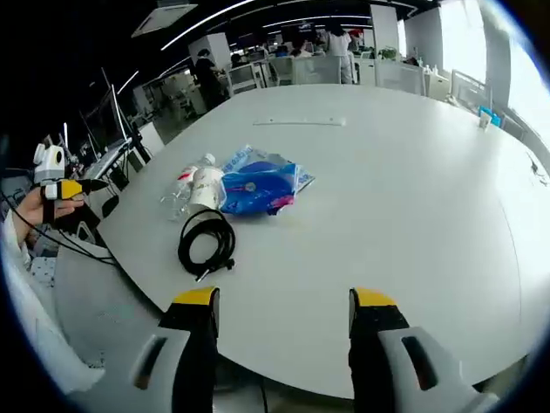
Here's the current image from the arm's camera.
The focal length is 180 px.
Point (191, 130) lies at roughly 74.7 cm from the camera.
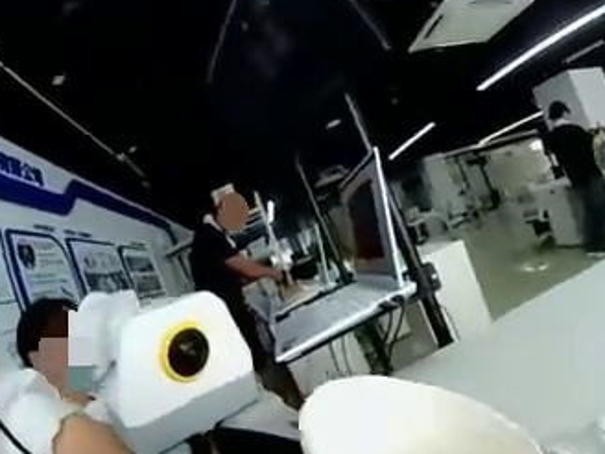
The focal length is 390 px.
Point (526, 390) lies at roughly 40.3 cm from the camera.
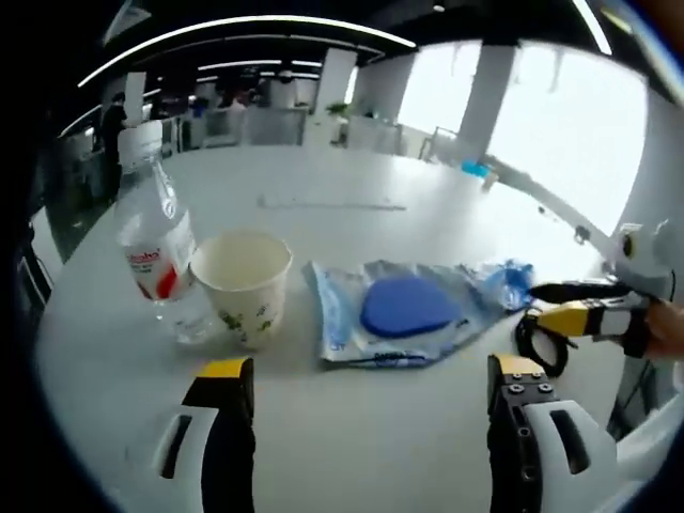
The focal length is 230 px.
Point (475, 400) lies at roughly 16.6 cm from the camera.
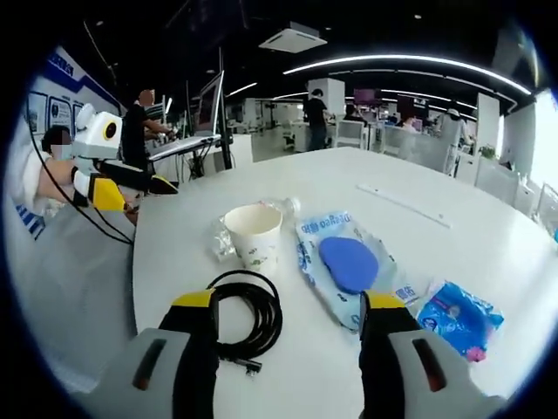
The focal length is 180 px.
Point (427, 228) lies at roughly 30.7 cm from the camera.
